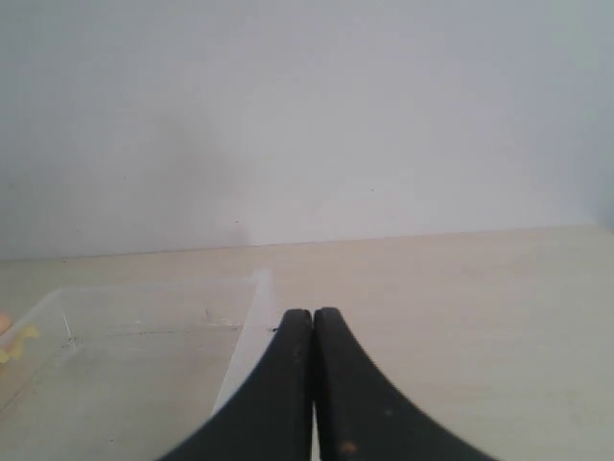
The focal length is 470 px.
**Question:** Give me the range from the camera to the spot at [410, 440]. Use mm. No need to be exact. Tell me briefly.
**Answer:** Approximately 64 millimetres.

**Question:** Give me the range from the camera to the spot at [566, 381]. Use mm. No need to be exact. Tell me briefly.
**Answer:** Approximately 418 millimetres.

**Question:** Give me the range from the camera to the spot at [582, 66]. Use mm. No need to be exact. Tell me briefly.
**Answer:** Approximately 616 millimetres.

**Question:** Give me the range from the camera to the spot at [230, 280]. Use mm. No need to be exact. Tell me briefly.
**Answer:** Approximately 503 millimetres.

